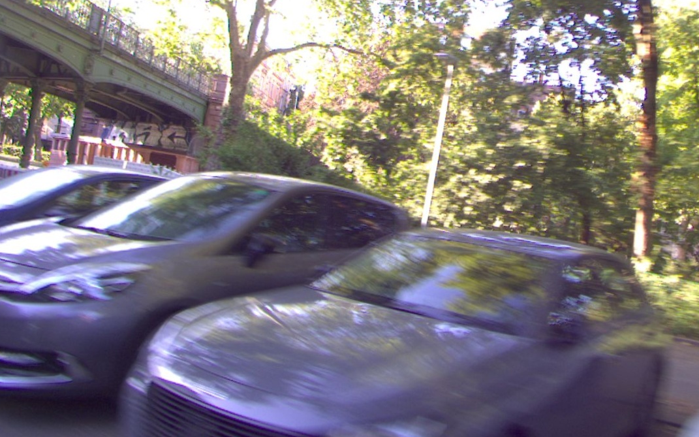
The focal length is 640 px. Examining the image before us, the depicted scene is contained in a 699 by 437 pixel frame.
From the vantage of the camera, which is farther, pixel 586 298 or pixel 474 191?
pixel 474 191

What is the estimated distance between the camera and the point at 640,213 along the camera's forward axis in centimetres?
1180

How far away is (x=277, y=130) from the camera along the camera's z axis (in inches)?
972

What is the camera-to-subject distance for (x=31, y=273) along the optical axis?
4.13 meters

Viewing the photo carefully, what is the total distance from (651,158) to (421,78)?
763cm

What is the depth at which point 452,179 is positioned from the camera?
14.1 meters

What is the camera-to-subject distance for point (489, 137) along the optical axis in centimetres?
1399

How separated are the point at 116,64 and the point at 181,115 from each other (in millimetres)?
15365

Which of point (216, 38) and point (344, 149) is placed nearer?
point (344, 149)

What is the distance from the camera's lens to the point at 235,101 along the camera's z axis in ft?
78.1

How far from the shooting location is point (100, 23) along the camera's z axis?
28.4 m

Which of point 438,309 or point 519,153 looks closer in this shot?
point 438,309

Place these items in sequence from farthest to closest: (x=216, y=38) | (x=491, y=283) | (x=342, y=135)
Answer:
(x=216, y=38) > (x=342, y=135) > (x=491, y=283)

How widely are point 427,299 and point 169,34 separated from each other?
20620 mm

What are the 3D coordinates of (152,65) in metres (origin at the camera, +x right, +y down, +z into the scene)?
(-9.46, -7.20, 33.55)

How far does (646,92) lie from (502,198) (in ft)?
11.9

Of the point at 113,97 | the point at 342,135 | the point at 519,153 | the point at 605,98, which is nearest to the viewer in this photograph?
the point at 519,153

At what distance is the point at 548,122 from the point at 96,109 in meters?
41.7

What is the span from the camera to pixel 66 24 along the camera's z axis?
26203 mm

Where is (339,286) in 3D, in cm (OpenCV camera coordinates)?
(-4, 40, 395)

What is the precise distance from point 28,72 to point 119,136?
17.4 m

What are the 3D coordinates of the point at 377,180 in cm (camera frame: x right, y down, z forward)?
(81, -100, 1772)

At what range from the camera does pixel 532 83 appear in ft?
49.0
